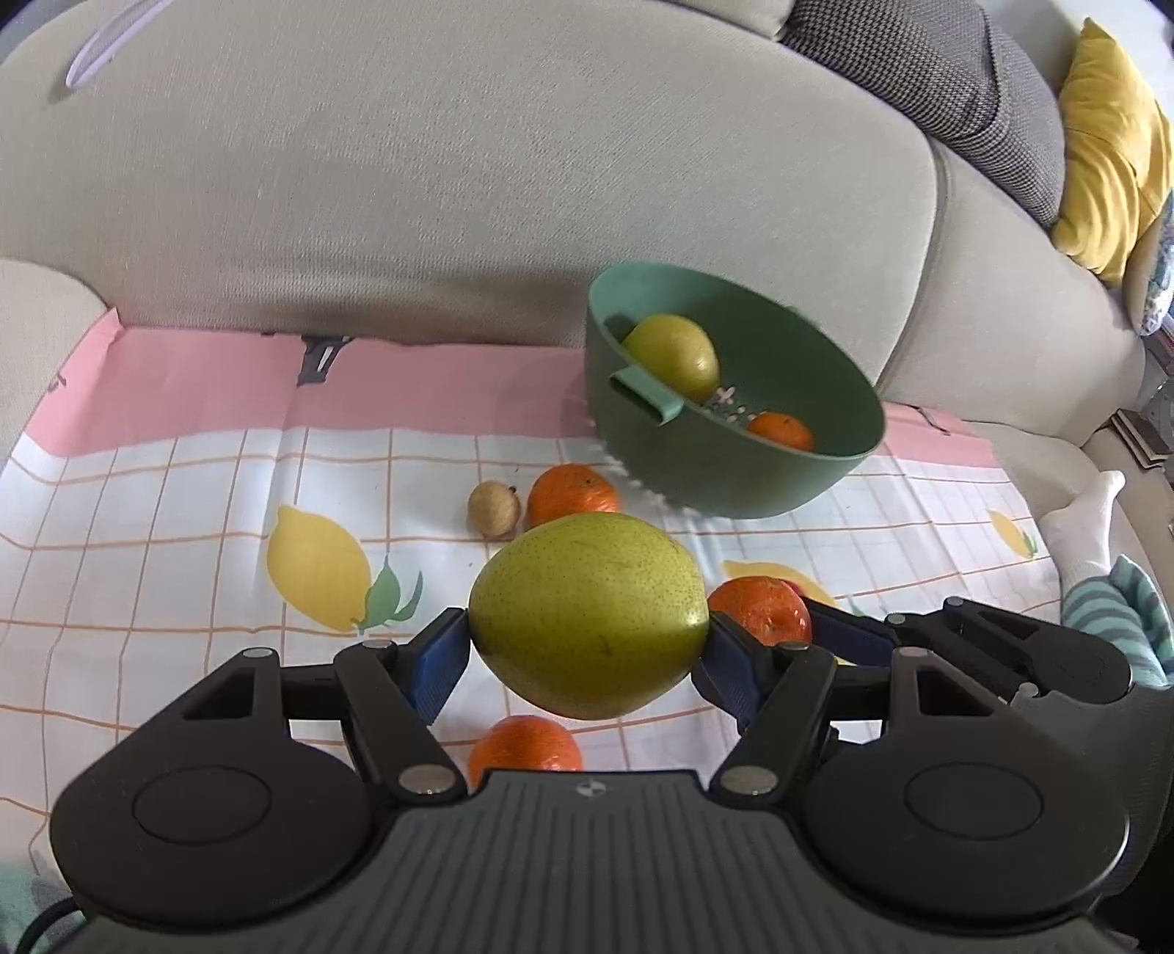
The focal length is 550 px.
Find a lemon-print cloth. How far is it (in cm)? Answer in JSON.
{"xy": [184, 478], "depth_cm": 23.5}
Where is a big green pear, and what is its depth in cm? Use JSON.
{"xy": [588, 613], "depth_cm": 11.7}
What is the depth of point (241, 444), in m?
0.26
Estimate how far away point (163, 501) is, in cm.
22.5
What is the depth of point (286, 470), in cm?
25.3
